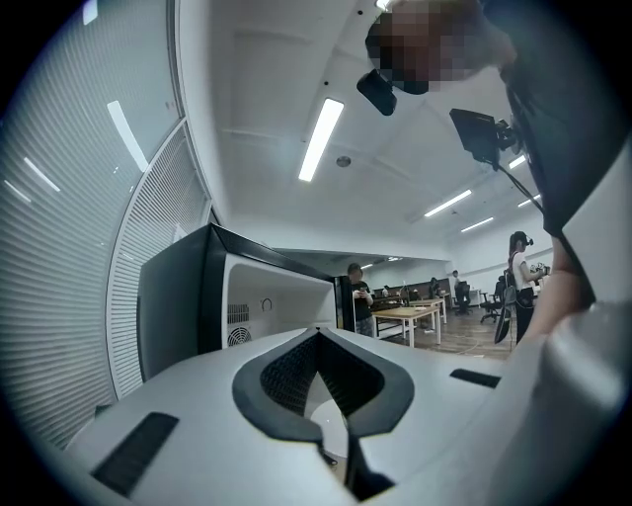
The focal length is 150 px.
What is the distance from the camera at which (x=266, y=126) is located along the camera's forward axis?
1.714 m

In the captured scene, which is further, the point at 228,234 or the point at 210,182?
the point at 210,182

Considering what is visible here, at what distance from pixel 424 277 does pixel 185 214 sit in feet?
21.458

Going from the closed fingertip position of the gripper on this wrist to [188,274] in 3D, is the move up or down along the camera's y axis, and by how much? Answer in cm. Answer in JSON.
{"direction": "up", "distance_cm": 3.8}

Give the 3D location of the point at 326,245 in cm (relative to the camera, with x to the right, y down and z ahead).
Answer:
(22.2, -25.6, 325.1)

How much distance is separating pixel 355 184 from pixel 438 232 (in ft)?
13.676

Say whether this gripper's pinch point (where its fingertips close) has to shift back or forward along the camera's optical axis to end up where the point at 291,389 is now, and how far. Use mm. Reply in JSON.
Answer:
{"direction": "back", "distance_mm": 37}

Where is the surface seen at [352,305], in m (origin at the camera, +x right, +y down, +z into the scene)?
(0.113, 0.153, 0.453)

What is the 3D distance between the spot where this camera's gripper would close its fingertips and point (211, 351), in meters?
0.095

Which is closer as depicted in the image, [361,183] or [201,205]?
[201,205]

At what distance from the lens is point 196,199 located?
4.120 feet

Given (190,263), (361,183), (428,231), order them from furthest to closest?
(428,231) > (361,183) > (190,263)

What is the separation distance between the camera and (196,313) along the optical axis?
3.65 inches

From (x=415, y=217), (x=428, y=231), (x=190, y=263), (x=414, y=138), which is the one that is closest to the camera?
(x=190, y=263)

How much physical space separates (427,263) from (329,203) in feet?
14.837

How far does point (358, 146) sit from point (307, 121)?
99.8 cm

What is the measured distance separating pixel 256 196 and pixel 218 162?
130.4cm

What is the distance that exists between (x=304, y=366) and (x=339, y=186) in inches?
133.21

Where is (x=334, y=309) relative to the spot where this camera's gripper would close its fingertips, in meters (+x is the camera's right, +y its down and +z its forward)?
(0.047, 0.107, 0.332)

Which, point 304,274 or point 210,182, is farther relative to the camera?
point 210,182

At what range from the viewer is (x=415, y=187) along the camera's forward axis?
296.3 centimetres

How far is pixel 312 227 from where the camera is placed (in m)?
3.257

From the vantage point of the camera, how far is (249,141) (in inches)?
74.36

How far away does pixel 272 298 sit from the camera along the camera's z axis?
488mm

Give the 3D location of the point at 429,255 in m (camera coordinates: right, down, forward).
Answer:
(3.803, -0.064, 4.353)

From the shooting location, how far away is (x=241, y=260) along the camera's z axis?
0.143m

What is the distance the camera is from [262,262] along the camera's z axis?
0.173m
